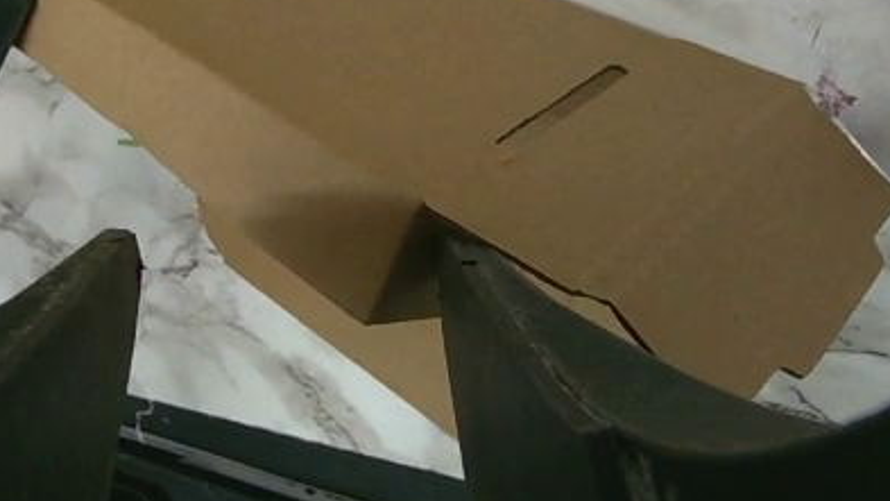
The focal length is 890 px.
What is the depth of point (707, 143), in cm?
15.3
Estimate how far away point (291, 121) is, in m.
0.155
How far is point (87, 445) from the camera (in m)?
0.115
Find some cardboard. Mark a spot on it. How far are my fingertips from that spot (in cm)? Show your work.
Where the fingertips would meet: at (286, 252), depth ≈ 14.9 cm
Cardboard: at (345, 85), depth ≈ 16.6 cm
Forward = object depth - fingertip depth = 16.6 - 14.9 = 1.7 cm
Right of the fingertips ≈ 1.0 cm
Down from the fingertips ≈ -2.9 cm
Total distance = √(forward² + right² + down²) = √(1.7² + 1.0² + (-2.9)²) = 3.5 cm
